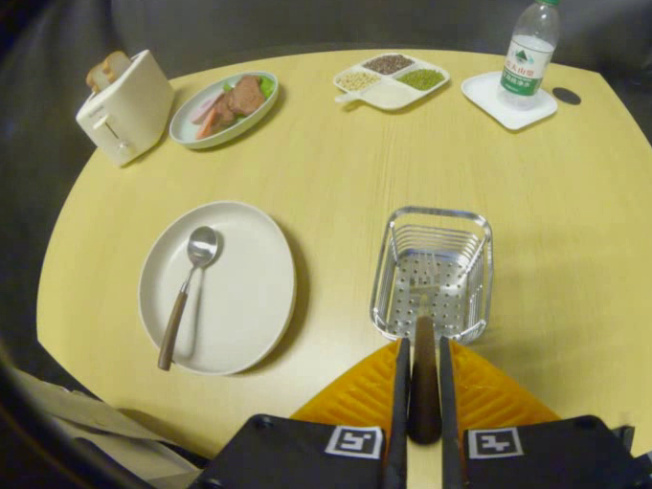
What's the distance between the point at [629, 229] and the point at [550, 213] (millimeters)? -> 119
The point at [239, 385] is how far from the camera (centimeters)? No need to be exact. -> 30
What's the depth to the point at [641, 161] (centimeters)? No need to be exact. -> 28
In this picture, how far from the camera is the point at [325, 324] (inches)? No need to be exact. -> 12
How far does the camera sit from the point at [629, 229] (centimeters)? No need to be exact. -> 25
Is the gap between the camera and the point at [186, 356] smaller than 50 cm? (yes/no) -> Yes.
